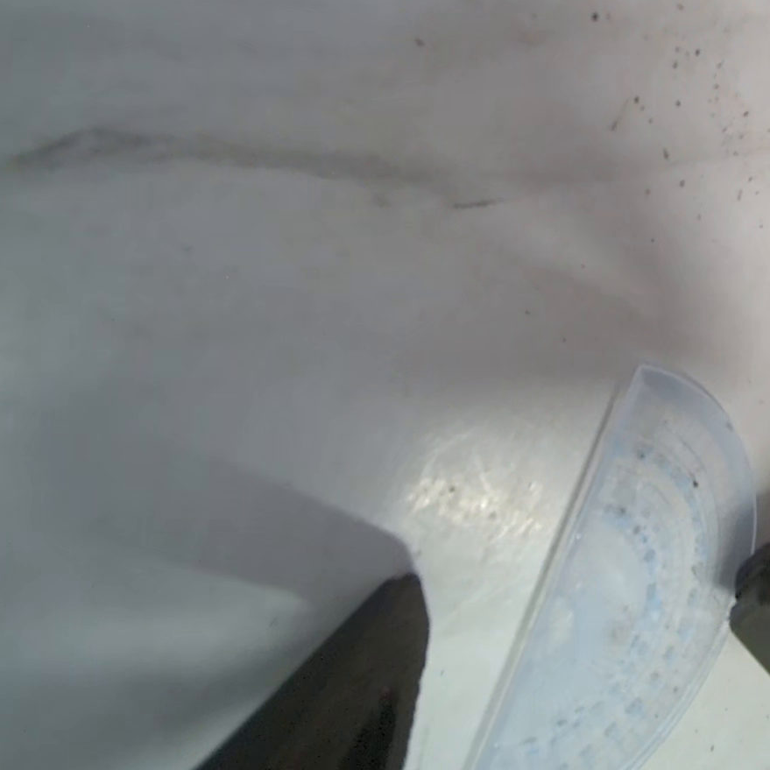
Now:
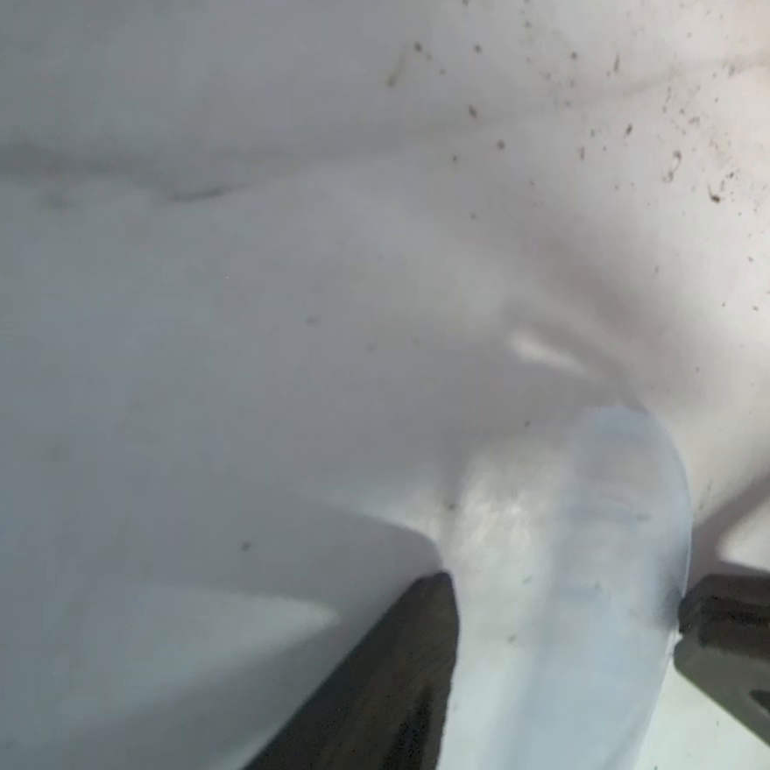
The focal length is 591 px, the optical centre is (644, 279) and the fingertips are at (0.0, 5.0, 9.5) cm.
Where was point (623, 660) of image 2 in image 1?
[683, 615]
